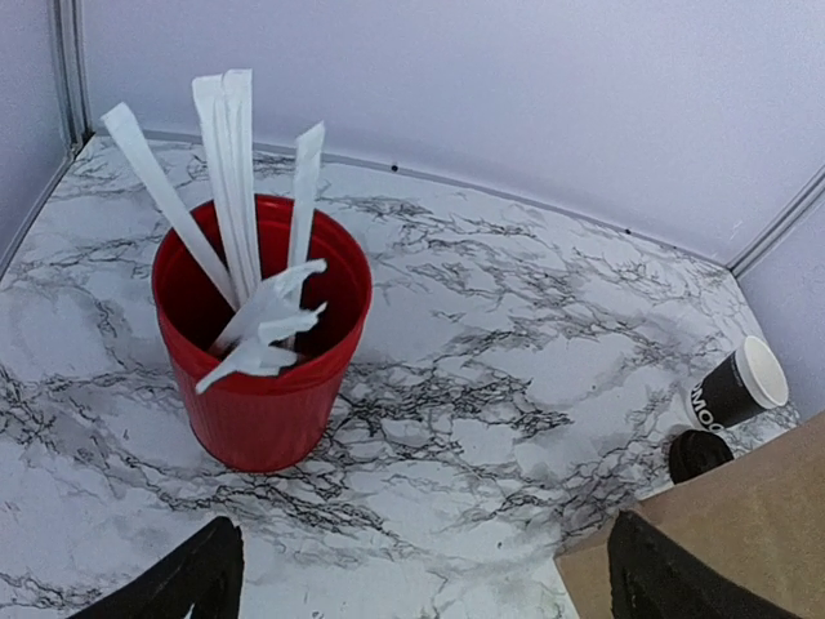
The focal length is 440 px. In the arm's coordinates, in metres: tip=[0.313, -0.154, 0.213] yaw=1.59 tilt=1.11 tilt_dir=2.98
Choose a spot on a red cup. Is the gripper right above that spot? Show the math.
Red cup: at (259, 424)
Where the gripper would land: (321, 576)
Gap right in the image ≈ -0.049 m
Gap up in the image ≈ 0.068 m
Image right, in the arm's axes = (cos(yaw), sin(yaw)) = (cos(1.59), sin(1.59)) = (-0.019, 1.000)
Image up, in the arm's axes = (-sin(yaw), cos(yaw)) = (-1.000, -0.019)
Move = gap right · image right + gap up · image up = -0.049 · (-0.019, 1.000) + 0.068 · (-1.000, -0.019) = (-0.067, -0.050) m
New position = tip + move = (0.313, -0.154) + (-0.067, -0.050) = (0.246, -0.204) m
Distance to move = √((-0.067)² + (-0.050)²) = 0.084 m
Lined up (within 0.02 m)? 0.084 ≥ 0.02, so no
